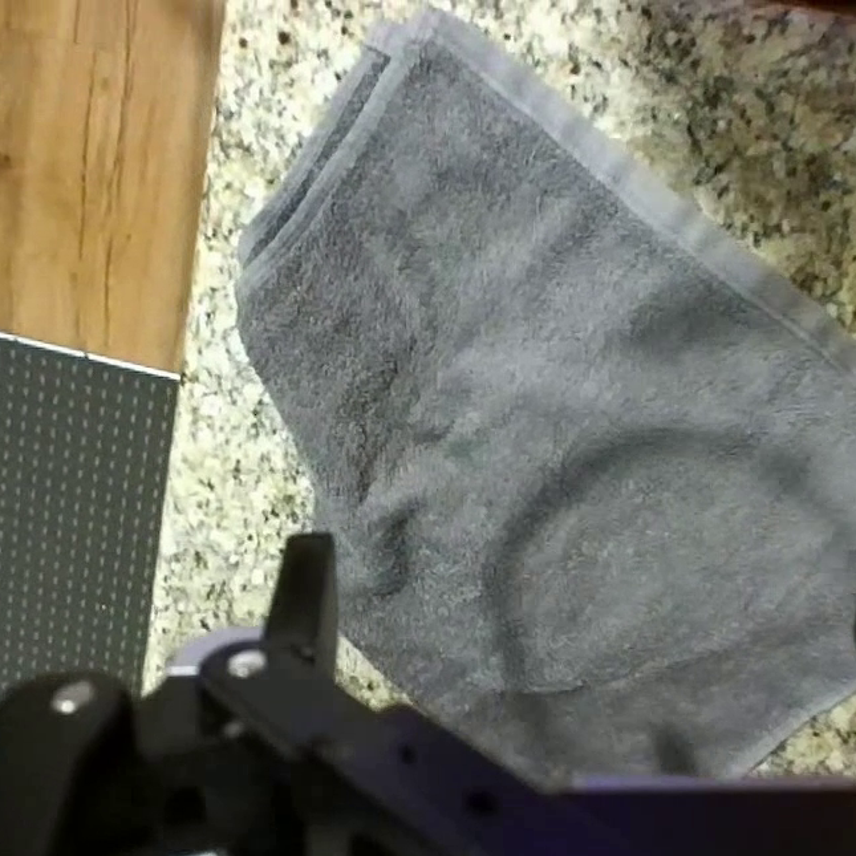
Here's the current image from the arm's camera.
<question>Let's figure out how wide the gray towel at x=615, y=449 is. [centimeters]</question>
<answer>About 40.1 centimeters.</answer>
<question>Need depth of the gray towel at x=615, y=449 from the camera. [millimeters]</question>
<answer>The camera is 499 millimeters from the gray towel at x=615, y=449.</answer>
